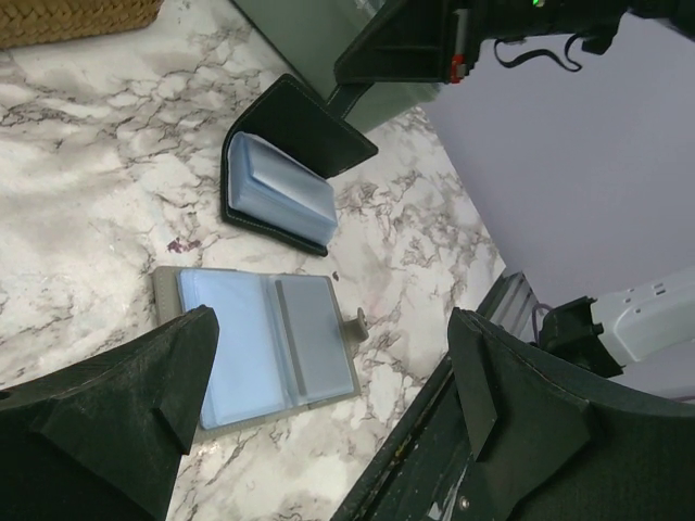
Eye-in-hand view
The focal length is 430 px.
How much further along its pointing direction must the tool tip go to reach the level of the black card holder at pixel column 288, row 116? 8.3 inches
The black card holder is on the left or the right of the end effector? left
